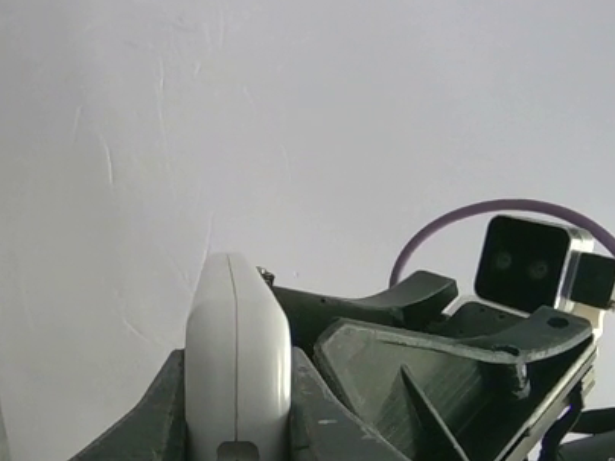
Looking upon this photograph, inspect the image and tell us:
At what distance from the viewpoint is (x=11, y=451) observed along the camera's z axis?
2.353ft

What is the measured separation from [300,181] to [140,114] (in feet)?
0.682

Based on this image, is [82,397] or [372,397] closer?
[372,397]

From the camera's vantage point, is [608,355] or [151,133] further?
[608,355]

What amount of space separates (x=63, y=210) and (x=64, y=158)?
0.061m

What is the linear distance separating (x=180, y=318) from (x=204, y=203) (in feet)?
0.468

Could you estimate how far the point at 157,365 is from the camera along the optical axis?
773 mm

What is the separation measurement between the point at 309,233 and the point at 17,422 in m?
0.416

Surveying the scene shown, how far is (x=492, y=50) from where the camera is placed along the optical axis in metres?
0.853

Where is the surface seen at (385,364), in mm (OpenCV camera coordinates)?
(23, 41, 201)

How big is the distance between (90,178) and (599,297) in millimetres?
616

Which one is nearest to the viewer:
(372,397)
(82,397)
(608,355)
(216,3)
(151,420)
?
(151,420)

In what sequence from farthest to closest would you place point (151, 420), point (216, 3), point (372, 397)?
point (216, 3)
point (372, 397)
point (151, 420)

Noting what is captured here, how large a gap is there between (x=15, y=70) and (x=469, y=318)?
2.190ft

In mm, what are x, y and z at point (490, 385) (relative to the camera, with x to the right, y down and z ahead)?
(65, 56, 237)

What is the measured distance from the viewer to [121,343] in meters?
0.766

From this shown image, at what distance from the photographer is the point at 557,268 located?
300 millimetres

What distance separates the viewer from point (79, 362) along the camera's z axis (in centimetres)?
75.6

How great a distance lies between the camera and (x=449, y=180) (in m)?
0.839

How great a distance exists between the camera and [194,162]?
0.791 m

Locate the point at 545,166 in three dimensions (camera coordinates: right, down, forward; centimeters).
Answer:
(29.4, -7.8, 85.7)

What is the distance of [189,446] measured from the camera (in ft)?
0.321
